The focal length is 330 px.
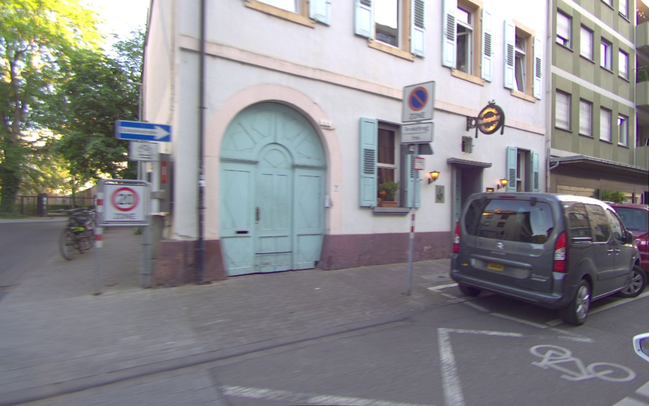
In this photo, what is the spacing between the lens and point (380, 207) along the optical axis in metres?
7.89

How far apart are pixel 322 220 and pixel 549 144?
993cm

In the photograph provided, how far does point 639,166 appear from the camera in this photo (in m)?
13.7

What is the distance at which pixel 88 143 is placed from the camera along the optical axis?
49.9 ft

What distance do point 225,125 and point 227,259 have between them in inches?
95.3

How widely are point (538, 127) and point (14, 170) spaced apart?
110ft

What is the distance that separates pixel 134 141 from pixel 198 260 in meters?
2.16

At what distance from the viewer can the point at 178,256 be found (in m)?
5.66

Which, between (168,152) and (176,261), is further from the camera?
(168,152)

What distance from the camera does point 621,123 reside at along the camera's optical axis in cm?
1603

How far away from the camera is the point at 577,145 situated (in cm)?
1337

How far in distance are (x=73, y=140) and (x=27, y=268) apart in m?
14.8

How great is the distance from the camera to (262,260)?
21.9ft

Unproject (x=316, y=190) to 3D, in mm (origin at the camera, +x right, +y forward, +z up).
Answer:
(-228, 7354, 309)

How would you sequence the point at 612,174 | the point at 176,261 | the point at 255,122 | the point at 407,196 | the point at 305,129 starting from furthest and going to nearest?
1. the point at 612,174
2. the point at 407,196
3. the point at 305,129
4. the point at 255,122
5. the point at 176,261

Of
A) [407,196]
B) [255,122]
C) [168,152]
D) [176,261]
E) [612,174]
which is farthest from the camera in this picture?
[612,174]

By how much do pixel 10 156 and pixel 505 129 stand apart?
3310cm

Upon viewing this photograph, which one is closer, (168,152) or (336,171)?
(168,152)

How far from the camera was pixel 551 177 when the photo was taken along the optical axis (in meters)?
12.1

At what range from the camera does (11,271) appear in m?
6.40

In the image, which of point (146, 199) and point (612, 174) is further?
point (612, 174)

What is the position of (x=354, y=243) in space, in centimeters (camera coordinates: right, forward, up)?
(61, 758, -84)

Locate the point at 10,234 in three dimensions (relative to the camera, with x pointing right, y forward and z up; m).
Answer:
(-11.69, 12.29, -1.05)
